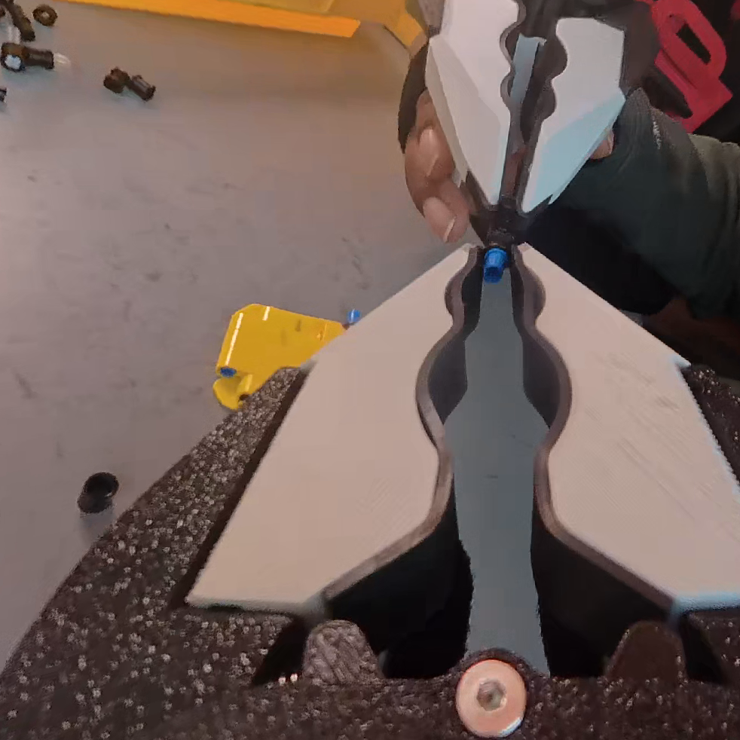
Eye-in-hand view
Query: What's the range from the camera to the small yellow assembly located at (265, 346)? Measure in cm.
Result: 22.3
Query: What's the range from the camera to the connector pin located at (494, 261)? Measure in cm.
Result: 13.7
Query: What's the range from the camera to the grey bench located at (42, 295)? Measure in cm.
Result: 20.7
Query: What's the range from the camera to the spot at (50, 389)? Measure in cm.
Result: 19.2
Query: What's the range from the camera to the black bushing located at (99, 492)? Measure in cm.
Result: 17.6
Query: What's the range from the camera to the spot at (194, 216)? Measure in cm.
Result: 25.2
